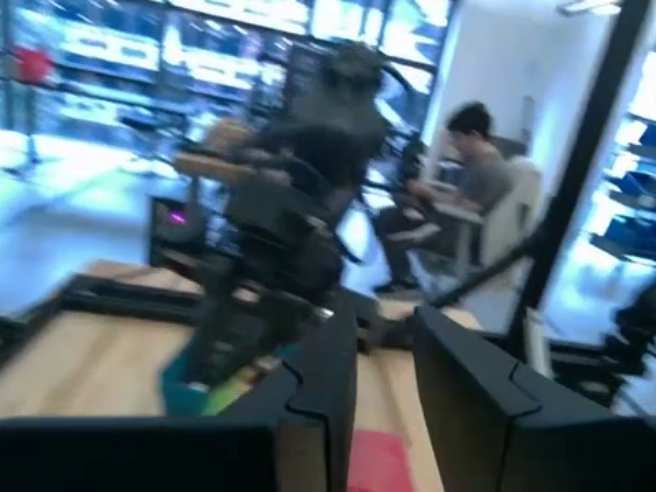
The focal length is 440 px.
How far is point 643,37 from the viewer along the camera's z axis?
0.569 meters

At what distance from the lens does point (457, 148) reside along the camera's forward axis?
2.356 meters

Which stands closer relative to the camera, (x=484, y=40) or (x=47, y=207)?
(x=47, y=207)

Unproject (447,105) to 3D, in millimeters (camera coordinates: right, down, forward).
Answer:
(1125, -1316, 4113)

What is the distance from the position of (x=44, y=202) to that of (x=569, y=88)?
456.1 cm

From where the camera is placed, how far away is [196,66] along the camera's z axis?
4115mm

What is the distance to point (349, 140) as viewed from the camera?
12.09 inches

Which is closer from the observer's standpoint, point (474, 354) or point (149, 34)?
point (474, 354)

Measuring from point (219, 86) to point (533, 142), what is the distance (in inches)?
118.66

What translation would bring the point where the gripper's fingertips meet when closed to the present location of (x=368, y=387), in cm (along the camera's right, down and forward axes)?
(4.2, 18.1, 51.6)

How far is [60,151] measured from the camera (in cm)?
433.0

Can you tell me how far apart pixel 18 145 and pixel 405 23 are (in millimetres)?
3726

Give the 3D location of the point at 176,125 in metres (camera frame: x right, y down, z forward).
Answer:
(-1.423, -1.143, 4.260)

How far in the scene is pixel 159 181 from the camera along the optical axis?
4.325 m

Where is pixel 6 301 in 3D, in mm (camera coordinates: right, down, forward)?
(-1545, 267, 2185)

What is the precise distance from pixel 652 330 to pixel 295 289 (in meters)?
0.759

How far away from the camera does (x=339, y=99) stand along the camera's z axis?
31.6cm

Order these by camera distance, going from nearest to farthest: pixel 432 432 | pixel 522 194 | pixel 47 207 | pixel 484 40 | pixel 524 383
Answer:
pixel 524 383 → pixel 432 432 → pixel 522 194 → pixel 47 207 → pixel 484 40

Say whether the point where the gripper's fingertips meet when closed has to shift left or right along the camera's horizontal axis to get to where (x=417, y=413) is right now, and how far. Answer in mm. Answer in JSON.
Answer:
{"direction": "right", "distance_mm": 106}

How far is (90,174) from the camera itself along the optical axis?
13.805ft

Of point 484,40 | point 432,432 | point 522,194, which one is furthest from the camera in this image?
point 484,40

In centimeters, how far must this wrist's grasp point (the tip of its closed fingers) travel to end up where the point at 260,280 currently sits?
21.9

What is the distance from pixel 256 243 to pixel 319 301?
0.061 meters

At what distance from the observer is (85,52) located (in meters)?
4.091

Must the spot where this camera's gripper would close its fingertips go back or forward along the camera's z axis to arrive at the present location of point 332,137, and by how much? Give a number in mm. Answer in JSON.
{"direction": "forward", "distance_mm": 198}

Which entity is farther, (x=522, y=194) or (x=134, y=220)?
(x=134, y=220)

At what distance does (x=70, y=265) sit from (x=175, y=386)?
8.231ft
